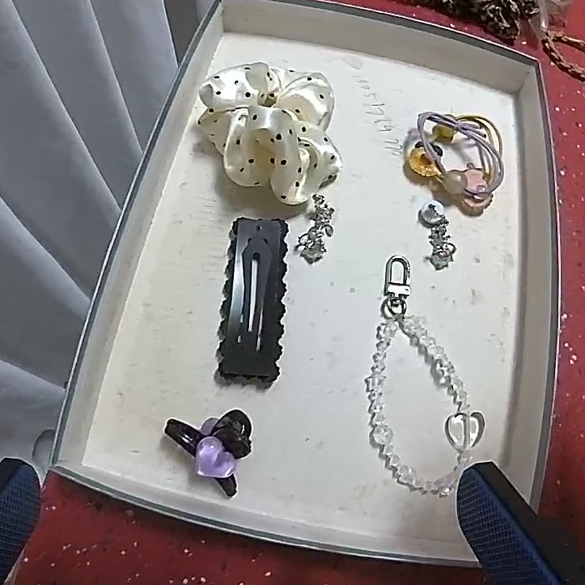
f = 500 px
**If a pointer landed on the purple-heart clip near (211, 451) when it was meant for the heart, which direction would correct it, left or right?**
Right

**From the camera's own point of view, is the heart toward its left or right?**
Right

